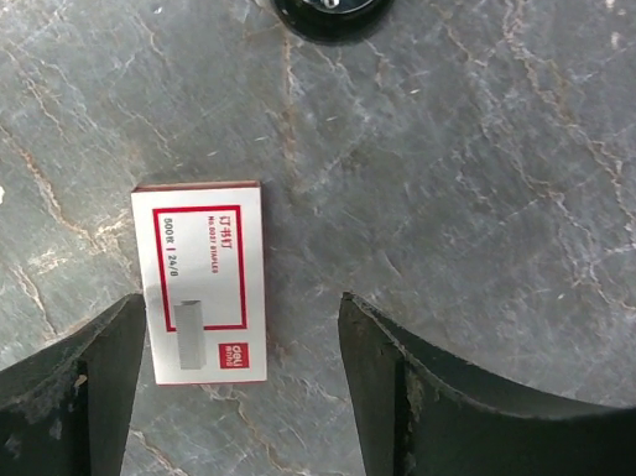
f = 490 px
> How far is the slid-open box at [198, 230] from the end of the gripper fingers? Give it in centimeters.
2.7 cm
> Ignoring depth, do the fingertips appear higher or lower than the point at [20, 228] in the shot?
lower
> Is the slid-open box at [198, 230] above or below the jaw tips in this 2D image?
above
